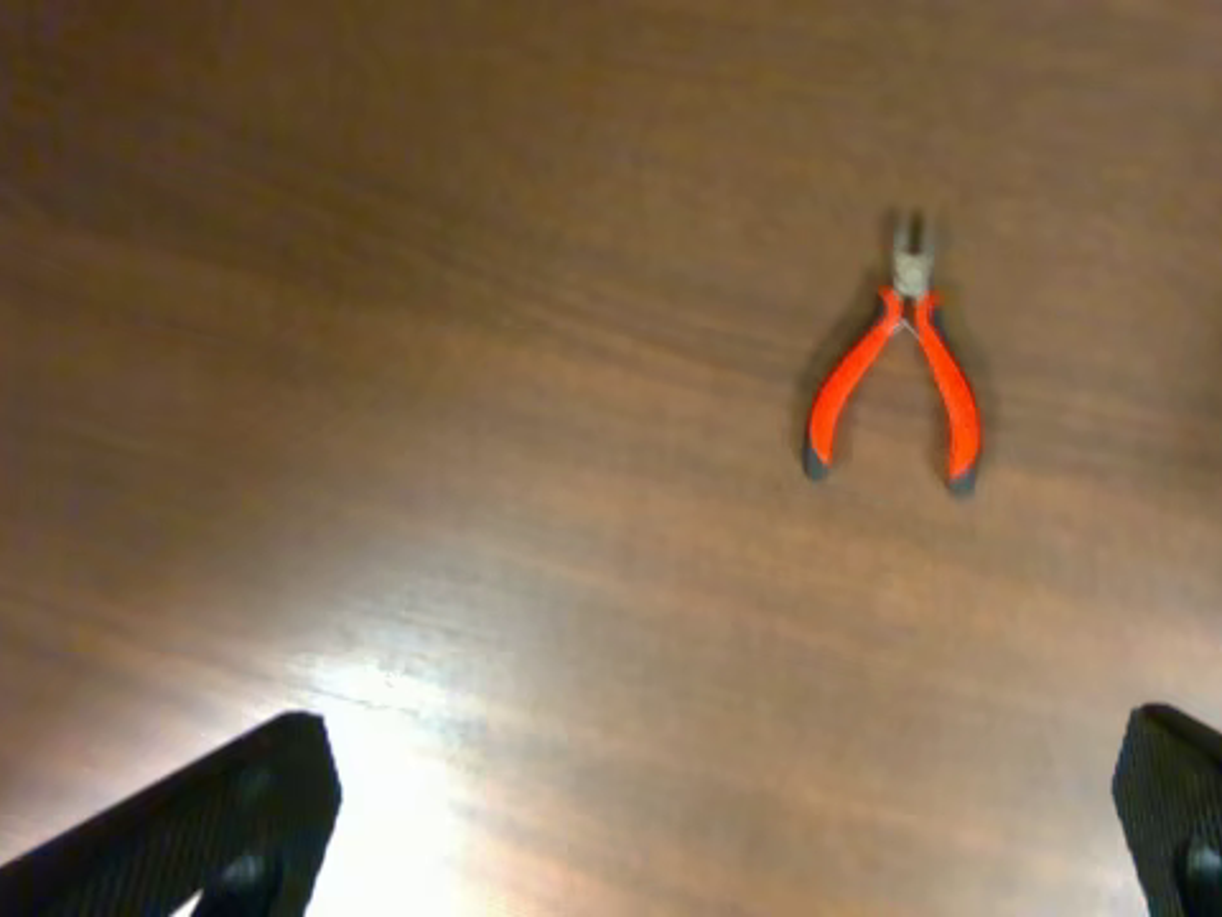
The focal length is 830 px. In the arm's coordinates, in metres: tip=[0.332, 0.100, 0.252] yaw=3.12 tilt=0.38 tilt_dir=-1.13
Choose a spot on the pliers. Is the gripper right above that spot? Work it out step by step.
Pliers: at (910, 304)
Where the gripper would land: (842, 474)
Offset right in the picture: about 0.025 m
Offset up in the picture: about 0.069 m
Picture right, in the arm's axes = (cos(yaw), sin(yaw)) = (cos(3.12), sin(3.12)) = (-1.000, 0.022)
Picture up, in the arm's axes = (-sin(yaw), cos(yaw)) = (-0.022, -1.000)
Move = offset right * picture right + offset up * picture up = 0.025 * (-1.000, 0.022) + 0.069 * (-0.022, -1.000) = (-0.027, -0.068) m
Target = tip + move = (0.332, 0.100) + (-0.027, -0.068) = (0.305, 0.032) m
Distance to move = sqrt((-0.027)^2 + (-0.068)^2) = 0.073 m
Lined up (within 0.02 m)? 0.073 >= 0.02, so no
